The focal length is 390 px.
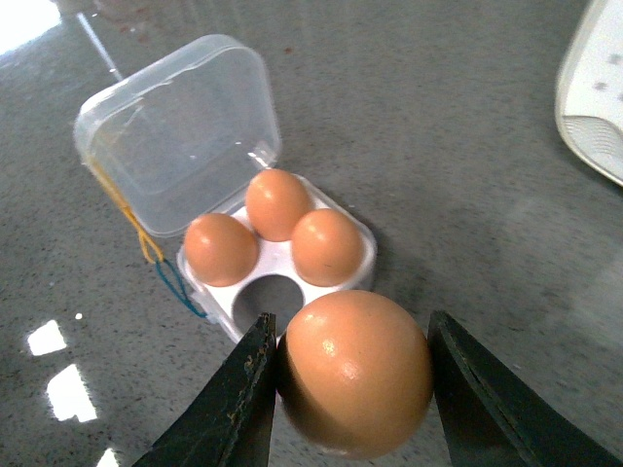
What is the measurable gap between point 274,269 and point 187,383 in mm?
87

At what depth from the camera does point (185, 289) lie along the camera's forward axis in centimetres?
27.0

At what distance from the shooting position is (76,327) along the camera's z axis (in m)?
0.27

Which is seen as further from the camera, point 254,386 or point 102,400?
point 102,400

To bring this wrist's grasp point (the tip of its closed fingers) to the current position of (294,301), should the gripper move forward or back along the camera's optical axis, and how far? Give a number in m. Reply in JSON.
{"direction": "forward", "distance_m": 0.123}

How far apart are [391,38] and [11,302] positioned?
17.28 inches

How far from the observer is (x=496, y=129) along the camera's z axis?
31.8 centimetres

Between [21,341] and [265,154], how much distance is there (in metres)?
0.22

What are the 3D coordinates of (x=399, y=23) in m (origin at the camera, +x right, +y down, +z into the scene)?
(0.100, -0.246, 0.440)

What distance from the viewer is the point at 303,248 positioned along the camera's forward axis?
20.9 centimetres

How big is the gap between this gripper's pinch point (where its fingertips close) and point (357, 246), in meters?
0.12

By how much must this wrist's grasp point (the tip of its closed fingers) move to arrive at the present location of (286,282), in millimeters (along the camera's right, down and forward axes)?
(-23, 3, 128)

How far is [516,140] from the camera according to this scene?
12.08 inches

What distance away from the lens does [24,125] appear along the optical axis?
456 mm

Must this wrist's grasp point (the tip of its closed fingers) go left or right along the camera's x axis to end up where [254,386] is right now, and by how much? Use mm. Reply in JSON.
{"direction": "left", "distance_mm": 19}

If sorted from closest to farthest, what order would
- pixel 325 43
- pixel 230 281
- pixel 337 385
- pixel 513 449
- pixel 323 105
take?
pixel 513 449, pixel 337 385, pixel 230 281, pixel 323 105, pixel 325 43

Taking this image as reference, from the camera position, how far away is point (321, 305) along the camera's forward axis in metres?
0.10

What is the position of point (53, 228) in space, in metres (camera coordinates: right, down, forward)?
(-0.228, -0.009, 0.337)

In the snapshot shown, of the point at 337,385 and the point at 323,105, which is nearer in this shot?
the point at 337,385

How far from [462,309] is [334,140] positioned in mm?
185

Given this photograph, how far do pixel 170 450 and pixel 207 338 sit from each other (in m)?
0.20

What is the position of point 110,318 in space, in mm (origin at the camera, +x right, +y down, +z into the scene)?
(-142, 56, 270)

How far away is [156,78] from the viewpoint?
17.4 cm

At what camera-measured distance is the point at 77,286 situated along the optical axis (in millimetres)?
292

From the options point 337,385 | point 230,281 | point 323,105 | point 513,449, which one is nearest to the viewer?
point 513,449

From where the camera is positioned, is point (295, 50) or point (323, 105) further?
point (295, 50)

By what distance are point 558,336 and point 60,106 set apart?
557 mm
